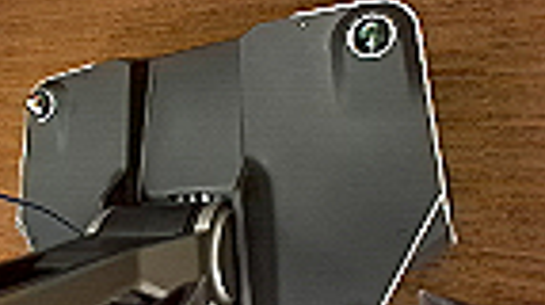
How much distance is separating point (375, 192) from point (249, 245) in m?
0.162

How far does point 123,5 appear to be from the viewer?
26.44 inches

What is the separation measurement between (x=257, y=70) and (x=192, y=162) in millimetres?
165

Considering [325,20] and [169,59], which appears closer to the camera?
[325,20]

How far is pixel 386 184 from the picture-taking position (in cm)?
40.2

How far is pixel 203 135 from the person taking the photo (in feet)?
1.681

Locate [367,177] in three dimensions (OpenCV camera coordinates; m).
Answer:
(0.111, 0.029, 0.407)

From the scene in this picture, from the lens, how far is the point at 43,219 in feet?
1.794

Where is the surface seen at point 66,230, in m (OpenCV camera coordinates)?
(-0.321, 0.122, 0.525)

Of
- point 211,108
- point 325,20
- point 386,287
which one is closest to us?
point 386,287

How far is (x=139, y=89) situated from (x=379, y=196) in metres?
0.398

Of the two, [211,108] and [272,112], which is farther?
[211,108]

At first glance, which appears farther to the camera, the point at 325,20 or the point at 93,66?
the point at 93,66

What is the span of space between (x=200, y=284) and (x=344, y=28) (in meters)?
0.378

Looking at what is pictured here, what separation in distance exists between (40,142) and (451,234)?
0.632 m

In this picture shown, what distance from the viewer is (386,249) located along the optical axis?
389mm

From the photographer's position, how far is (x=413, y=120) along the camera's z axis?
403mm

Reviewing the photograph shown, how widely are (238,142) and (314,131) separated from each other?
11.8cm

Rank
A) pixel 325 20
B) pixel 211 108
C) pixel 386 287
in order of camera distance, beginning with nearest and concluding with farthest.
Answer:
pixel 386 287, pixel 325 20, pixel 211 108

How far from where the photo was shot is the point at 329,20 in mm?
439

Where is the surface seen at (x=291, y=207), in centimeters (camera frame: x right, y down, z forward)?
(2.3, 6.7, 42.0)

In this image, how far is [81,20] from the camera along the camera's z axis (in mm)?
723

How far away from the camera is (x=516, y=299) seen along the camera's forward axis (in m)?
0.499
